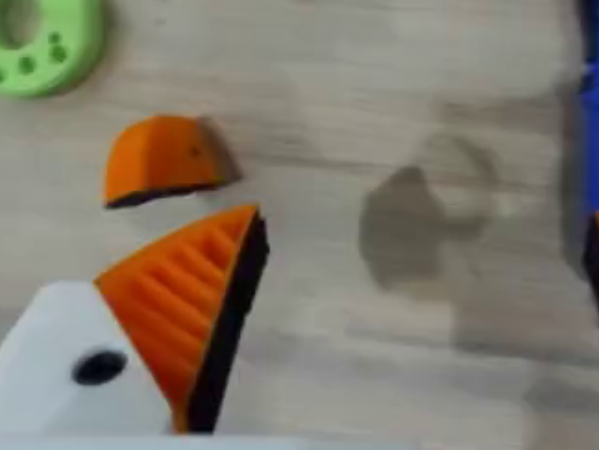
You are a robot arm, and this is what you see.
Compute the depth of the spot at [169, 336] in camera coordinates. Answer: roughly 14.1 cm
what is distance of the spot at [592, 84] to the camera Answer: roughly 30.3 cm
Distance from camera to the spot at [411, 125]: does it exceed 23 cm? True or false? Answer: true
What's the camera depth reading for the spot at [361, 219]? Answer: roughly 37.6 cm
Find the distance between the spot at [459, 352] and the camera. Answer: roughly 37.0 cm
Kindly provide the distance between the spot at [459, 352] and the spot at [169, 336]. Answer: roughly 26.1 cm
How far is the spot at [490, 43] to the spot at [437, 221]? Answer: roughly 10.0 cm
